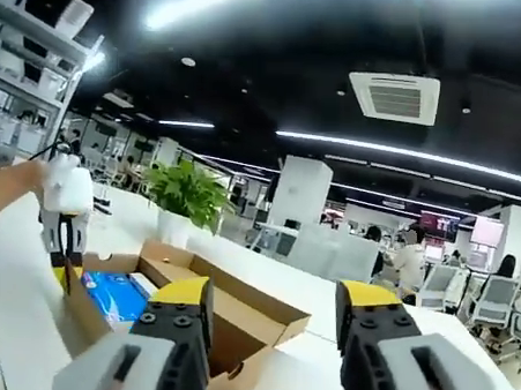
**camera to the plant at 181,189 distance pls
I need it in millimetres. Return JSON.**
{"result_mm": 834}

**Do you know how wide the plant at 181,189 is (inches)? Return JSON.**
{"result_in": 7.5}

